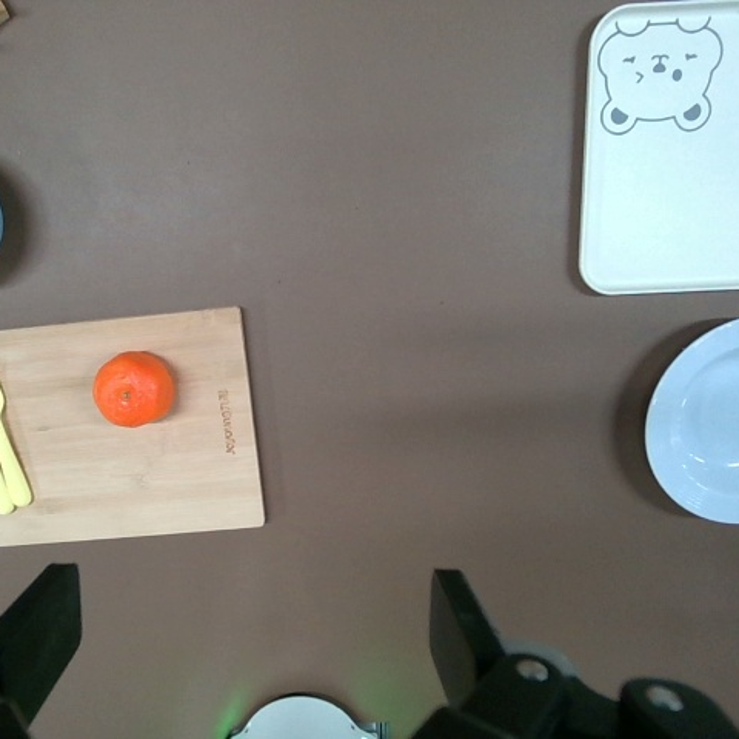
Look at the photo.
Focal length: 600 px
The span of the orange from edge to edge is 0.078 m.
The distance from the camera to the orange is 0.562 m.
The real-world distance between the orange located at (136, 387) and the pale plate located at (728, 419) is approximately 0.609 m.
